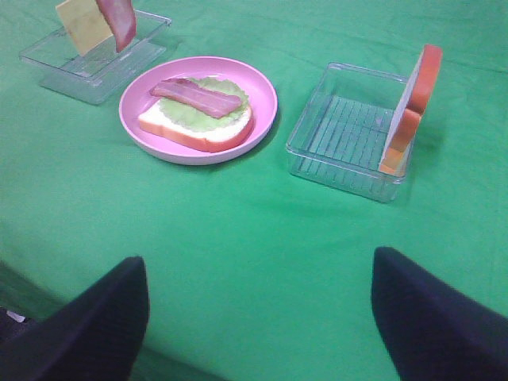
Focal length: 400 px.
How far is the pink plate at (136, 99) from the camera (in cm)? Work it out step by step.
True size ≈ 20.2 cm
Opposite edges: (119, 110), (276, 110)
Size in pixels = 276 - 119 = 157 px
Distance from the camera = focal length * true size / size in pixels = 400 * 20.2 / 157 = 51.5 cm
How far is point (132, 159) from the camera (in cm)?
49.2
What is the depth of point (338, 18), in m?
0.729
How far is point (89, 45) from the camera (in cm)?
60.6
